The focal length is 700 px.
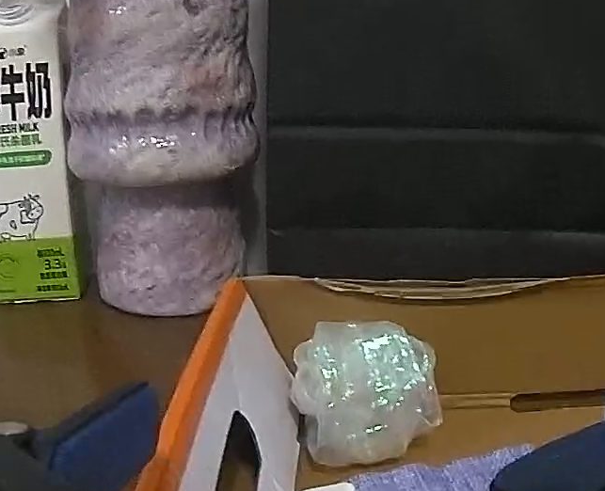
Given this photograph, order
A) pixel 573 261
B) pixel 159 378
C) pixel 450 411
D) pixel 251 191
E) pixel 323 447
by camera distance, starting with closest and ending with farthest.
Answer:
pixel 323 447, pixel 450 411, pixel 159 378, pixel 573 261, pixel 251 191

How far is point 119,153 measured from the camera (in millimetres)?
431

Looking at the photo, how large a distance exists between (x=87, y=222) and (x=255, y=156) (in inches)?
5.81

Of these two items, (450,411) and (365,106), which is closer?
(450,411)

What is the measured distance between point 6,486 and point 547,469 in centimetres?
17.1

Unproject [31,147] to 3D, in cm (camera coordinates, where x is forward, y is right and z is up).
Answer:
(47.6, -19.6, 6.8)

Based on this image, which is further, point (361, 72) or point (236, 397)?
point (361, 72)

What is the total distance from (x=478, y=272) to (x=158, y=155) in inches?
8.47

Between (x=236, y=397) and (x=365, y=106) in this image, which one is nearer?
(x=236, y=397)

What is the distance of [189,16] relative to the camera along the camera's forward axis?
1.369 ft

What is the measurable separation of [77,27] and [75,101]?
4.8cm

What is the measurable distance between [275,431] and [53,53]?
0.318 metres

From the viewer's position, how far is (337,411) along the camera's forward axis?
283 mm

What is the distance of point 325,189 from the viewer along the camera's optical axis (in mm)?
438

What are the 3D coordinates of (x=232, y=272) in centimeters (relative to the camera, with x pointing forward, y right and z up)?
(49.6, -4.9, -1.9)

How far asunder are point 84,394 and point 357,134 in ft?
0.736

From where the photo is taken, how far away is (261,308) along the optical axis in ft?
1.099

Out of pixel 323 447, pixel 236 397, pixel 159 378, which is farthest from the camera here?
pixel 159 378

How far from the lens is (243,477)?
23.8 cm

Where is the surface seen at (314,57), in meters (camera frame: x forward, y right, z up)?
(0.420, 0.006, 0.114)

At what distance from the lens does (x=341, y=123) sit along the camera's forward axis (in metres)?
0.428

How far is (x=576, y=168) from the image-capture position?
41.4 cm

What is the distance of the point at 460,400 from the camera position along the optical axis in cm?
34.3
